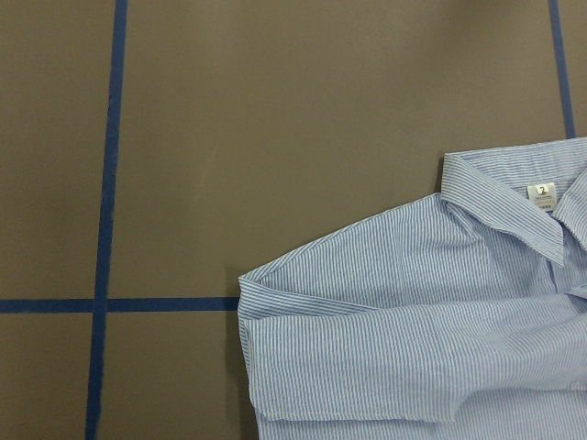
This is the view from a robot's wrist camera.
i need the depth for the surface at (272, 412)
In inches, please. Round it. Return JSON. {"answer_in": 12}
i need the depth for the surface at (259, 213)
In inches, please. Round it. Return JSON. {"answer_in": 13}
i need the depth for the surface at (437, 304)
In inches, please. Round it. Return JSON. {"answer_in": 13}
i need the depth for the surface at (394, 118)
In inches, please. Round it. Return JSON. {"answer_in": 14}
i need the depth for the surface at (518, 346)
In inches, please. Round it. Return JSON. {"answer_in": 13}
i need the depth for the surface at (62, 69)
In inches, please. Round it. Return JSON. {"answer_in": 13}
